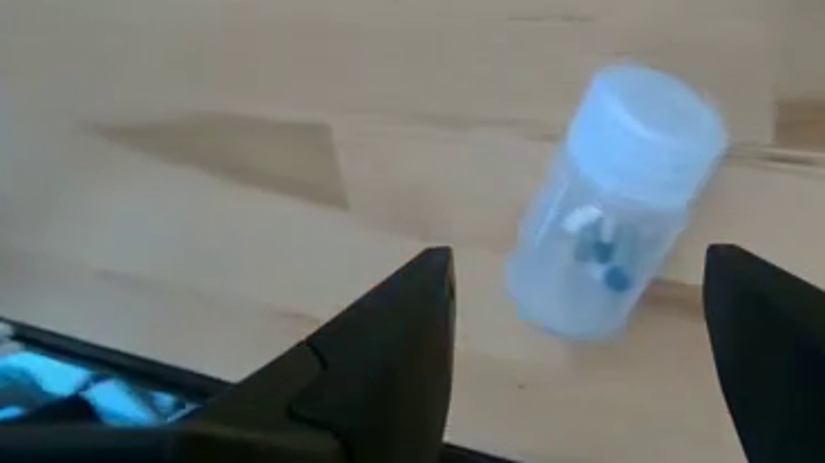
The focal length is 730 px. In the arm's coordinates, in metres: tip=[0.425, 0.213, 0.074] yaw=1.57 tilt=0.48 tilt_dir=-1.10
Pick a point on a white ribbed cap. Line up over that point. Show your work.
White ribbed cap: at (649, 130)
Spot straight below the gripper: (703, 77)
Offset right in the picture: about -0.009 m
Offset up in the picture: about -0.013 m
Picture right, in the arm's axes = (cos(yaw), sin(yaw)) = (cos(1.57), sin(1.57)) = (0.001, 1.000)
Picture up, in the arm's axes = (-sin(yaw), cos(yaw)) = (-1.000, 0.001)
Move = offset right * picture right + offset up * picture up = -0.009 * (0.001, 1.000) + (-0.013) * (-1.000, 0.001) = (0.013, -0.009) m
New position = tip + move = (0.425, 0.213) + (0.013, -0.009) = (0.438, 0.204) m
Distance to move = sqrt(0.013^2 + (-0.009)^2) = 0.016 m
Lined up before moving (within 0.02 m)? 0.016 < 0.02, so yes
